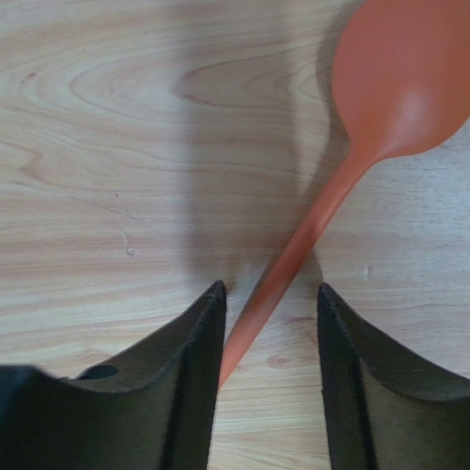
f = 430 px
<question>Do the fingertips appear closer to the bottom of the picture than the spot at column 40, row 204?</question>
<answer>Yes.</answer>
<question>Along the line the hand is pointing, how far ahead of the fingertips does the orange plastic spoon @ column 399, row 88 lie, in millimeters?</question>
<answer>To be level with the orange plastic spoon @ column 399, row 88, the gripper must still advance 20 millimeters.</answer>
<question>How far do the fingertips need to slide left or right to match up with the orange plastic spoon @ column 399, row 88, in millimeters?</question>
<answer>To be in line with the orange plastic spoon @ column 399, row 88, the fingertips should slide 33 millimeters to the right.</answer>
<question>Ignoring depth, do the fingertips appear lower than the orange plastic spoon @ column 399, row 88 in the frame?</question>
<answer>Yes.</answer>
